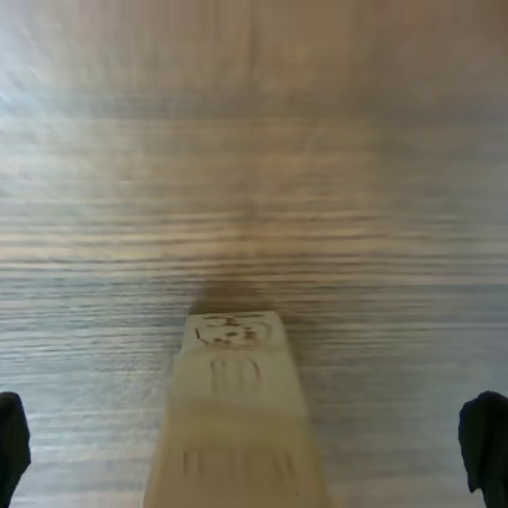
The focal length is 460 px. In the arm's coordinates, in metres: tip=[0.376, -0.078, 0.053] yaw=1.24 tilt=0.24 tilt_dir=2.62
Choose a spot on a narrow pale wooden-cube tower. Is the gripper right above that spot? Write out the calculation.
Narrow pale wooden-cube tower: at (234, 409)
Spot straight below the gripper: (247, 417)
Error right in the image ~ -0.003 m
Error up in the image ~ -0.001 m
Image right, in the arm's axes = (cos(yaw), sin(yaw)) = (cos(1.24), sin(1.24)) = (0.325, 0.946)
Image up, in the arm's axes = (-sin(yaw), cos(yaw)) = (-0.946, 0.325)
Move = error right * image right + error up * image up = -0.003 * (0.325, 0.946) + (-0.001) * (-0.946, 0.325) = (0.000, -0.003) m
Goal = tip + move = (0.376, -0.078) + (0.000, -0.003) = (0.376, -0.081) m
Length of the move = sqrt(0.000**2 + (-0.003)**2) = 0.003 m
Lined up (within 0.02 m)? 0.003 < 0.02, so yes
